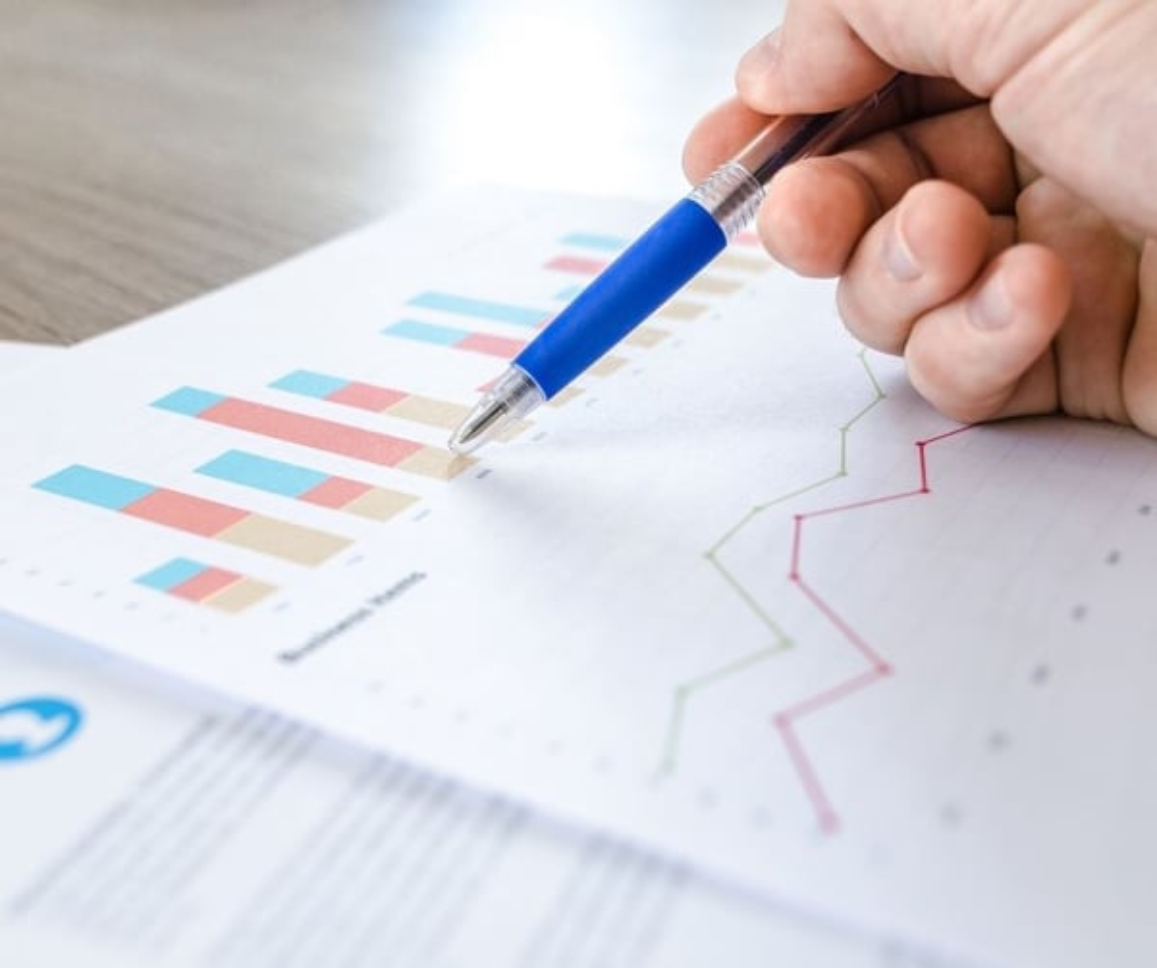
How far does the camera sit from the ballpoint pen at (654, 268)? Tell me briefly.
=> The z-distance from the camera to the ballpoint pen at (654, 268) is 0.309 m.
